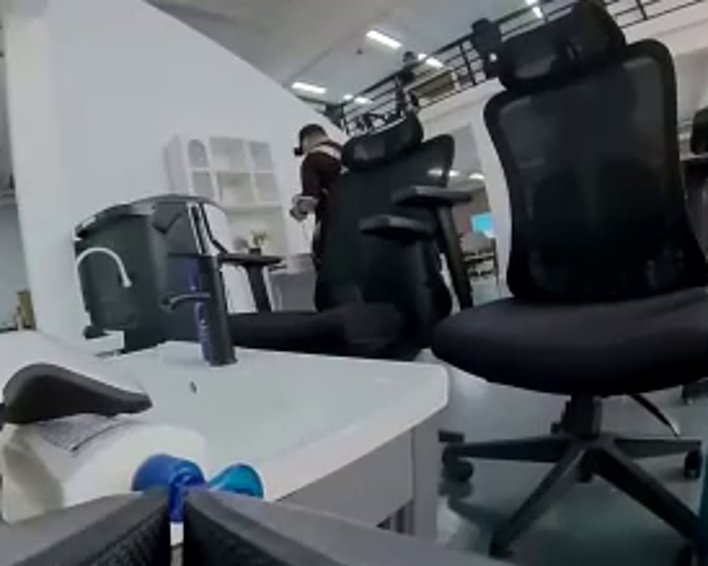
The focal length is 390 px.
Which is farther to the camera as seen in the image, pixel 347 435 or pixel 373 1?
pixel 373 1

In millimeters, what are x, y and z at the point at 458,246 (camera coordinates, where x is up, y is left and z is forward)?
(86, -254, 1005)

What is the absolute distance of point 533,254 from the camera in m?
1.091

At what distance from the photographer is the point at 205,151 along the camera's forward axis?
299.6 cm

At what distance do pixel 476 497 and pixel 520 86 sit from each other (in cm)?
107.5

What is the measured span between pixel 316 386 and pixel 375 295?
87.9 centimetres

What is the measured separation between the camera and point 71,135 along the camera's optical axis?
2.182 m

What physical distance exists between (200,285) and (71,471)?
49.5 centimetres

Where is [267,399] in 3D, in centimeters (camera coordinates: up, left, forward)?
(-12.9, 8.9, 41.5)

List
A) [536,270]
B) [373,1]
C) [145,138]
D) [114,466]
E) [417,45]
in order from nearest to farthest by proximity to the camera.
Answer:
1. [114,466]
2. [536,270]
3. [145,138]
4. [373,1]
5. [417,45]

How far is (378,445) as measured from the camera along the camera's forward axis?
0.343 metres

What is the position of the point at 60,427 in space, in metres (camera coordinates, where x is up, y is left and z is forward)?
(-0.084, 0.155, 0.163)

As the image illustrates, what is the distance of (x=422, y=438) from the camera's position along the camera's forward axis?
406 mm

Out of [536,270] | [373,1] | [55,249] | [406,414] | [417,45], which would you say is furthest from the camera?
[417,45]

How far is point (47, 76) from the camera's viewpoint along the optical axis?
1.503 m

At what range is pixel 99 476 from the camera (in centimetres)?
13.8

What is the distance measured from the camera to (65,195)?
5.211ft

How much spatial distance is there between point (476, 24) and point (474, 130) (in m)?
1.641

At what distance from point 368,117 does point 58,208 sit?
626.6 cm

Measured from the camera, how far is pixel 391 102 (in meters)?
7.021

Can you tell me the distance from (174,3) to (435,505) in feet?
24.869

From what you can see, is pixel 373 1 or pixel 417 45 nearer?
pixel 373 1

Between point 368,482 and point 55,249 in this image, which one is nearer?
point 368,482
